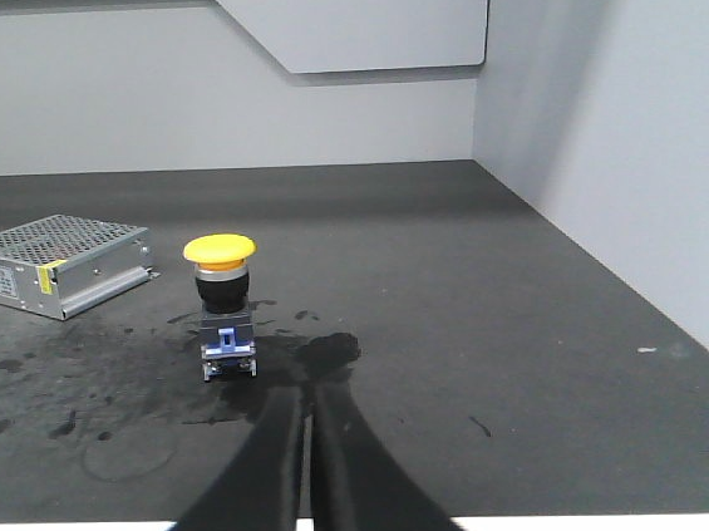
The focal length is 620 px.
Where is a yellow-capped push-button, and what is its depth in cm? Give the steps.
Pixel: (220, 251)
Edges: (183, 252), (254, 252)
Size in pixels = 254 - 183 = 71 px
Actual size: about 3.9 cm
Depth = focal length * actual size / size in pixels = 620 * 3.9 / 71 = 34.1 cm
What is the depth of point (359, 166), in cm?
91.1
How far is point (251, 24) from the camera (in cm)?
83.6
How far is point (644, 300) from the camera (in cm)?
43.0
